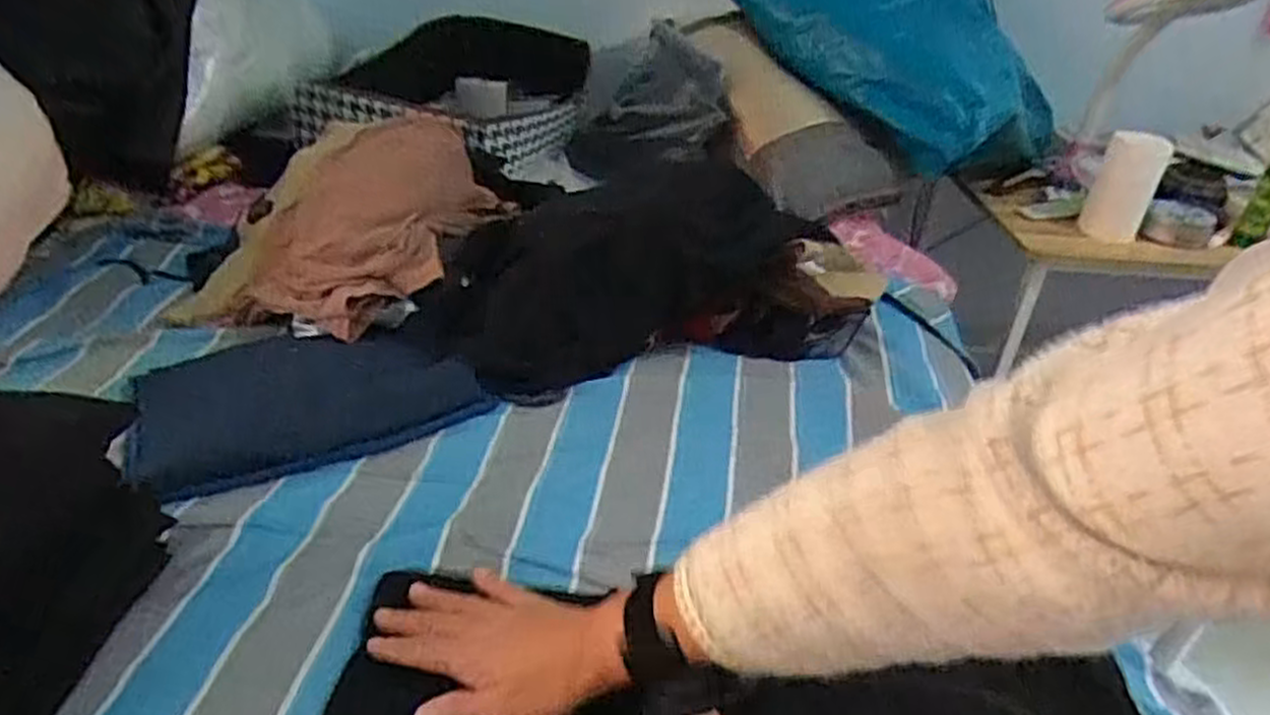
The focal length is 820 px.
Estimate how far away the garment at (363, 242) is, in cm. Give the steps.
Endpoints: (177, 325), (439, 116)
Real span ~ 36.2 cm
Apparent span = sqrt((439 - 177)**2 + (325 - 116)**2) = 335 px
Depth = focal length * real span / apparent span = 820 * 36.2 / 335 = 88.6 cm
